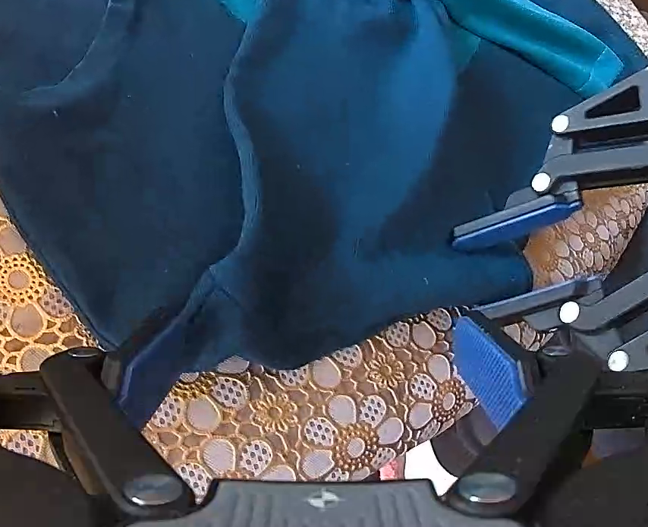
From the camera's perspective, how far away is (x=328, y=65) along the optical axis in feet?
0.811

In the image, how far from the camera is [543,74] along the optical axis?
33.6 cm

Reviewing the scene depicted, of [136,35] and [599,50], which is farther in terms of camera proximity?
[599,50]

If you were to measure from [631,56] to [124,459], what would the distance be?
21.58 inches

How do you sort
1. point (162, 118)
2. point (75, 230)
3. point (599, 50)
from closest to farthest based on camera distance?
1. point (75, 230)
2. point (162, 118)
3. point (599, 50)

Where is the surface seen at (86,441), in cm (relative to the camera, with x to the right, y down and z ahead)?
(-3.3, 2.6, 7.2)

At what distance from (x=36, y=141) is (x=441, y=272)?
158mm

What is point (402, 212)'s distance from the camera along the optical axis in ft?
0.731

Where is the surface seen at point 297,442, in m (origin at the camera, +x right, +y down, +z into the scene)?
(-0.008, 0.059, 0.180)

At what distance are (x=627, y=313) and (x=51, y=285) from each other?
189 mm

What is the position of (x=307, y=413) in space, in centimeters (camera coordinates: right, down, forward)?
(-0.5, 5.0, 18.6)

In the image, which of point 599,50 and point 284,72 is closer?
point 284,72

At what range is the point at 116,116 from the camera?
0.625 ft

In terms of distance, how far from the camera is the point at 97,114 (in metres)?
0.187

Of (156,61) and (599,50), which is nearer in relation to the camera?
(156,61)

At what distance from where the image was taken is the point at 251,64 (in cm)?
22.6

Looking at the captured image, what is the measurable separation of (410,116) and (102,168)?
0.140 metres

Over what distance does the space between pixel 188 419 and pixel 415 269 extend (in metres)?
0.103

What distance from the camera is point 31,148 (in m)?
0.168

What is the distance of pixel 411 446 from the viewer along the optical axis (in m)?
0.197

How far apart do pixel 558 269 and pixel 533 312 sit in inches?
4.18

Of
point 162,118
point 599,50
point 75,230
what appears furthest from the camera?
point 599,50

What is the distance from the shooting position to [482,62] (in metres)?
0.309
